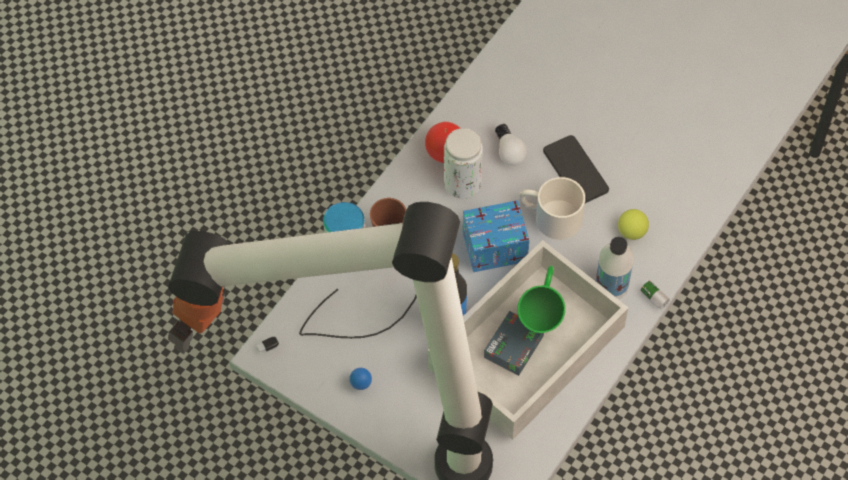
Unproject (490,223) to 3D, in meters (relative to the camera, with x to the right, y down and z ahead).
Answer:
(0.119, -0.030, 3.252)

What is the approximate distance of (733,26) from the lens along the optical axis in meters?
3.564

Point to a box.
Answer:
[495,236]

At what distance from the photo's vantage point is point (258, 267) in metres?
2.562

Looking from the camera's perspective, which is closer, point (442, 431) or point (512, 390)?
point (442, 431)

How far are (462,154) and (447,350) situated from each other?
0.662m

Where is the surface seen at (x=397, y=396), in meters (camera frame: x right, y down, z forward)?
(-0.046, 0.274, 3.172)

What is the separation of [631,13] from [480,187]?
20.00 inches

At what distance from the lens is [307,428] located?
13.385 ft

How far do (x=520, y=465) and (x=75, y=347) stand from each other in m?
1.460

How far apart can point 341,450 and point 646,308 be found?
104.9cm

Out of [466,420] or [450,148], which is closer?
[466,420]

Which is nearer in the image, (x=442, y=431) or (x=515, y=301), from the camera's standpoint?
(x=442, y=431)

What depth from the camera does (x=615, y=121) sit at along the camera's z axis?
11.334 feet

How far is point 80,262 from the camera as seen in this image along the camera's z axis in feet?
14.102

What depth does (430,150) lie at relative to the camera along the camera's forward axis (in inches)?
132.72

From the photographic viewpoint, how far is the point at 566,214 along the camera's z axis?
3348 mm

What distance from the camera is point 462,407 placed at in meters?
2.837
